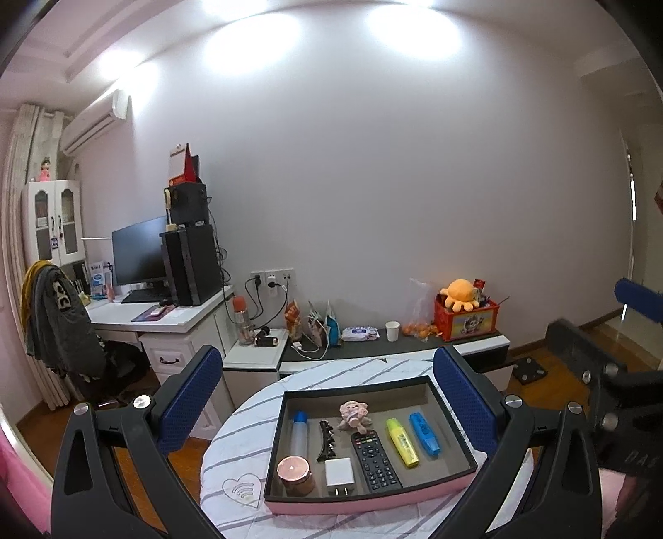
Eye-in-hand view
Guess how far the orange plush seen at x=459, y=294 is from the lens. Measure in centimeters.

About 114.7 cm from the camera.

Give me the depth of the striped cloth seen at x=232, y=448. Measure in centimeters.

The depth is 35.0 cm.

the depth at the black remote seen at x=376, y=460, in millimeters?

Roughly 298 mm from the viewpoint.

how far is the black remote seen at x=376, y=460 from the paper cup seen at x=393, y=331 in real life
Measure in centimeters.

Best guess: 98.1 cm.

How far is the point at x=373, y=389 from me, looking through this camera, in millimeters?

Somewhere near 437 mm.

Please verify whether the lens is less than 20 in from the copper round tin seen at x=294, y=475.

yes

